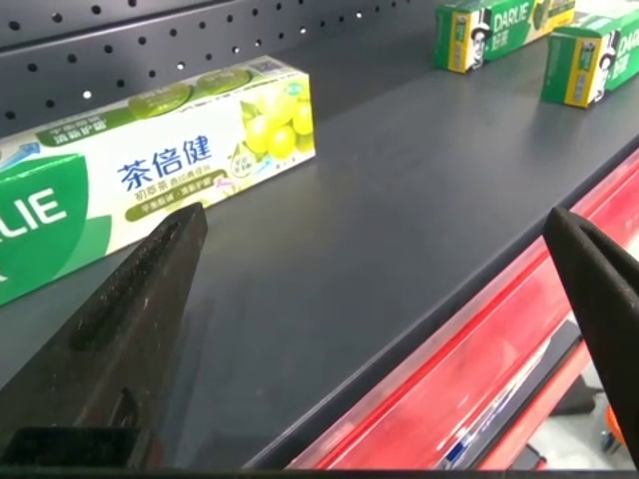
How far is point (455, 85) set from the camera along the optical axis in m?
0.335

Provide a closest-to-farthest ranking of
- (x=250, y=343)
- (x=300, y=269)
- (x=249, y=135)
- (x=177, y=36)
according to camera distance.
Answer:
(x=250, y=343), (x=300, y=269), (x=249, y=135), (x=177, y=36)

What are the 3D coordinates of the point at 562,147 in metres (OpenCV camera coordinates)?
(0.148, -0.057, 0.261)

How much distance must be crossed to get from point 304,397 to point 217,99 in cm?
14.2

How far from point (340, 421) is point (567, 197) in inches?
6.64

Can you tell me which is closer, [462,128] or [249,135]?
[249,135]

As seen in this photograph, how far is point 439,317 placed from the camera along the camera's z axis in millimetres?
175

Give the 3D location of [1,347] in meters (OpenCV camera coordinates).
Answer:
(-0.127, 0.043, 0.178)

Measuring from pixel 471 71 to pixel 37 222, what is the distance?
0.323 m

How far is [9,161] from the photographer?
178 mm

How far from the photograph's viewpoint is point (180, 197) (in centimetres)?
22.5

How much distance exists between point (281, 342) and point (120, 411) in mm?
95

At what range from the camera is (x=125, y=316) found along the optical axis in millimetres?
87

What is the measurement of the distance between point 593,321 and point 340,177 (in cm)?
17.0

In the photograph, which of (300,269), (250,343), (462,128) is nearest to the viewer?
(250,343)

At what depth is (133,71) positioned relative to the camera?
0.336 metres

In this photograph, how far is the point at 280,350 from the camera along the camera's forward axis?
0.551 ft

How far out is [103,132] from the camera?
191 millimetres

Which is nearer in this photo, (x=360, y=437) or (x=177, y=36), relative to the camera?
(x=360, y=437)

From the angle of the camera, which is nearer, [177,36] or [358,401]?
[358,401]

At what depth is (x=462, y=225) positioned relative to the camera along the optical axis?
21.3cm

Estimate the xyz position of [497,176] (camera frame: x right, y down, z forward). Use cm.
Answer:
(10.0, -3.5, 24.2)
